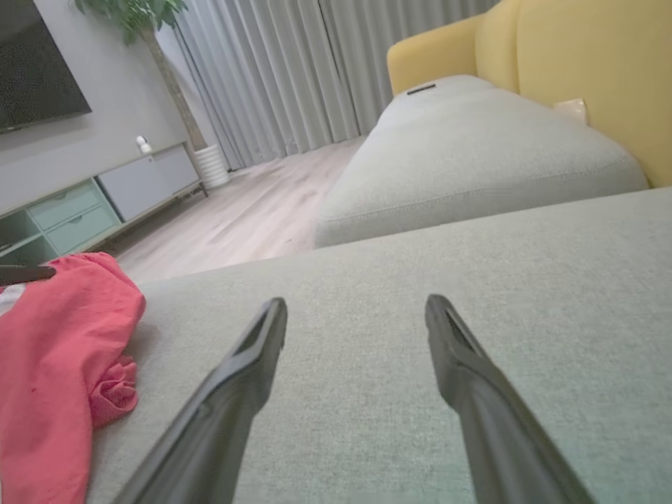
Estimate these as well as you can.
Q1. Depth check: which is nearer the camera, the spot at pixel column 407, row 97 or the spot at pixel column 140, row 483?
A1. spot at pixel column 140, row 483

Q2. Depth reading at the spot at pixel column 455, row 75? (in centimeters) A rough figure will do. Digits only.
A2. 249

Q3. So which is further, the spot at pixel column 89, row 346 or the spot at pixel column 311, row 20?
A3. spot at pixel column 311, row 20

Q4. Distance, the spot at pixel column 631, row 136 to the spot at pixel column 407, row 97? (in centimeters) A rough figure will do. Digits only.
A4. 147

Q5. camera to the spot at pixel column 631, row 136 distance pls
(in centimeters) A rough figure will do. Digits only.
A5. 56

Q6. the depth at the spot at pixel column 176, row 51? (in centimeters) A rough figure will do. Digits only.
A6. 357

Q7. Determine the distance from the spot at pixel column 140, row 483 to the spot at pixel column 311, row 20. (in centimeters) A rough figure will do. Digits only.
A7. 395

